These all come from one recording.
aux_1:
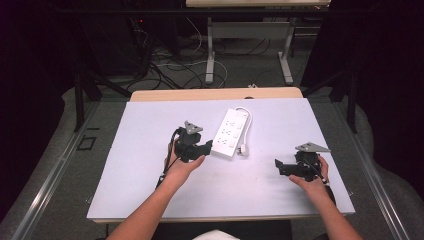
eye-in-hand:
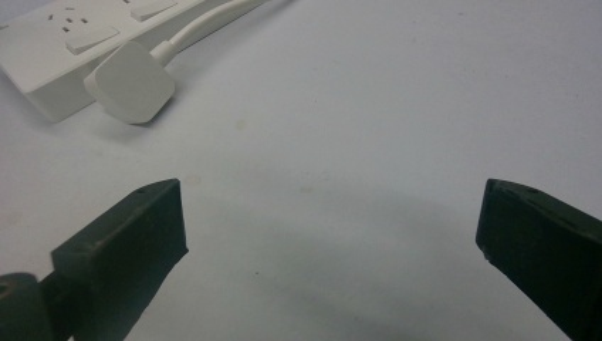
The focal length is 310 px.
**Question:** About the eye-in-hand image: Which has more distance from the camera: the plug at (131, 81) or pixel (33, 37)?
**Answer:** pixel (33, 37)

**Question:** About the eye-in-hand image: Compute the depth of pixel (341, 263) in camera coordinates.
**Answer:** about 4.9 in

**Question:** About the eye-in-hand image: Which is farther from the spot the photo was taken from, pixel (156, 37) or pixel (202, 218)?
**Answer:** pixel (156, 37)

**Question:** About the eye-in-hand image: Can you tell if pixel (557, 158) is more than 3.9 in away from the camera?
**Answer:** yes

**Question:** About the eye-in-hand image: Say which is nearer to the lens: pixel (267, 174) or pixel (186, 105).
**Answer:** pixel (267, 174)

